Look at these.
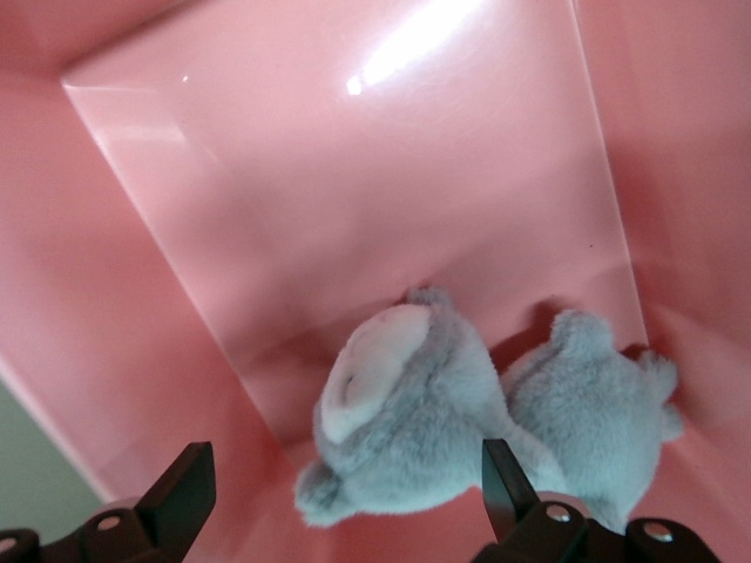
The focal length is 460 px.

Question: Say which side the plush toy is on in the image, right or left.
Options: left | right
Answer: right

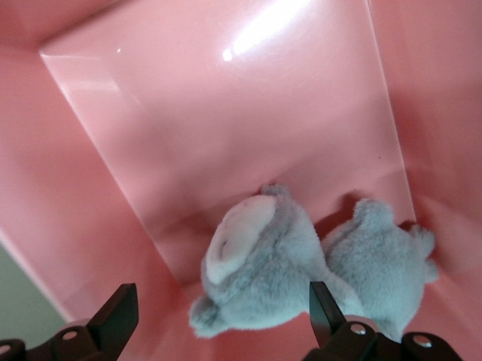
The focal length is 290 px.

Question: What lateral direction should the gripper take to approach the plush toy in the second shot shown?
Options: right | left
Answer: right

